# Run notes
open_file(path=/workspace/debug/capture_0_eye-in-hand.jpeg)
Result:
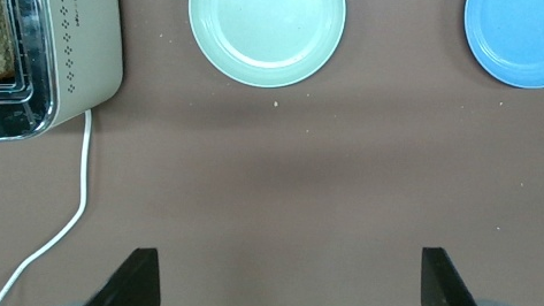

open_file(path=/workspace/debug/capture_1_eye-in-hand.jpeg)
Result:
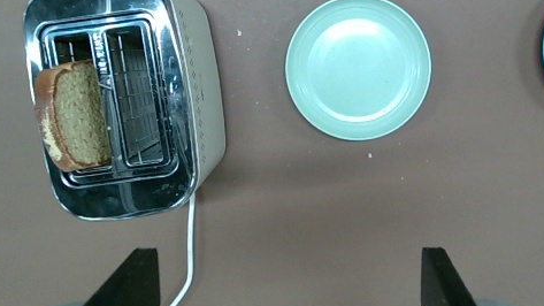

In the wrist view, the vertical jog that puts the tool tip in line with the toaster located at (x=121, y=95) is 0.030 meters up.
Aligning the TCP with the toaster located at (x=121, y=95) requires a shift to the left.
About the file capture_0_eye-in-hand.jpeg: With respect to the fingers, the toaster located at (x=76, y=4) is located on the left.
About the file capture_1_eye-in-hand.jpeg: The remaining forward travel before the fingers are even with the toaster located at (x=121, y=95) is 0.286 meters.
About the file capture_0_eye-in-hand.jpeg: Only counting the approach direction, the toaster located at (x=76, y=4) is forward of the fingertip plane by 0.312 meters.
